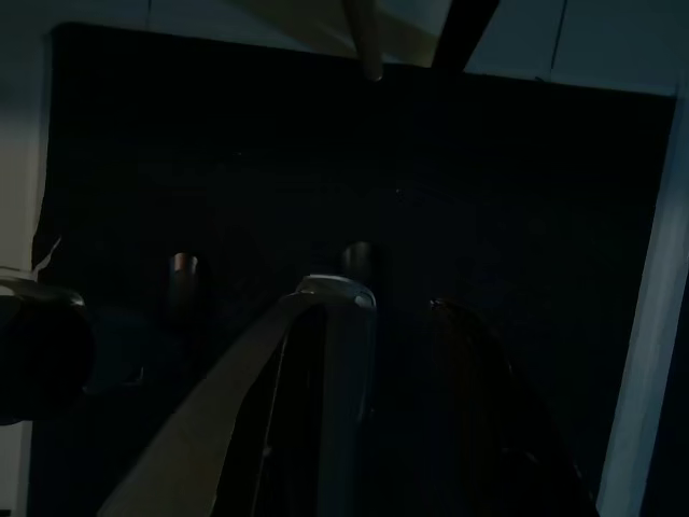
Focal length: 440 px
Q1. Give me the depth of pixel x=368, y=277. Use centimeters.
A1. About 65.0 cm.

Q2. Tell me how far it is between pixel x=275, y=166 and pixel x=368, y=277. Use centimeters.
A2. About 21.8 cm.

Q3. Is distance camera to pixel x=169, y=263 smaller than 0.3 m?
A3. No.

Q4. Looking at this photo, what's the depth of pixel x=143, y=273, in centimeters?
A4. About 67.6 cm.

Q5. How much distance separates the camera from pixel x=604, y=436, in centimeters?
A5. About 64.2 cm.

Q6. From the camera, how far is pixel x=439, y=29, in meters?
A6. About 0.625 m.

